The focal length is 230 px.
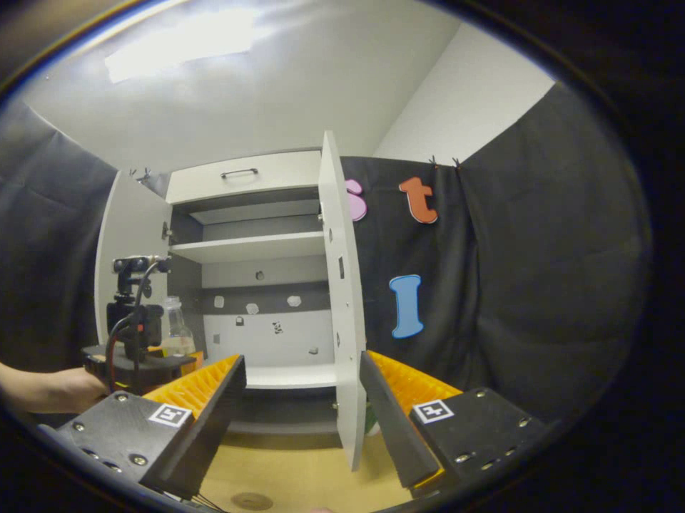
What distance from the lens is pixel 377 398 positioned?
10.5cm

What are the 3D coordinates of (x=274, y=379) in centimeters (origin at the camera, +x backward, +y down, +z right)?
(-56.6, 41.8, -18.6)

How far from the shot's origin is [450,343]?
97.3 centimetres

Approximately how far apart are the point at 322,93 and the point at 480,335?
236.7 centimetres

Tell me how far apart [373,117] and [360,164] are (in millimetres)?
1454

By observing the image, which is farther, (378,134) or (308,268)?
(378,134)

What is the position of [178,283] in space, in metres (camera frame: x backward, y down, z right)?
(-0.580, 0.099, -0.515)

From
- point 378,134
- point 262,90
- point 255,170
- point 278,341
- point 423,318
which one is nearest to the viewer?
point 255,170

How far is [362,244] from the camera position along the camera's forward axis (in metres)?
0.992

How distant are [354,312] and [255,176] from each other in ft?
1.816

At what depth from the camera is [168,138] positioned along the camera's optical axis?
1524 mm

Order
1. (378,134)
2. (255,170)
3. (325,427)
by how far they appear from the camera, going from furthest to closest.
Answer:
(378,134) > (255,170) > (325,427)

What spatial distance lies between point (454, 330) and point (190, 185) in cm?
130.3

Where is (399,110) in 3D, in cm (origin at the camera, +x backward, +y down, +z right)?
(-189.5, -172.6, 69.4)

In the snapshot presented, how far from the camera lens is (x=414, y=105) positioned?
5.480 ft

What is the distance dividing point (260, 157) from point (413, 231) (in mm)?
759

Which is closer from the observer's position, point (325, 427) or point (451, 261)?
point (325, 427)

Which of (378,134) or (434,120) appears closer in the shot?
(434,120)

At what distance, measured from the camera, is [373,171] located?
1.120 metres

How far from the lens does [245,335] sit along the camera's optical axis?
0.780 meters

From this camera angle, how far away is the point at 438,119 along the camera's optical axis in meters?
1.391

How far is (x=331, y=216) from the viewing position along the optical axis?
0.447 meters

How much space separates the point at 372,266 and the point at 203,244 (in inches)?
26.72
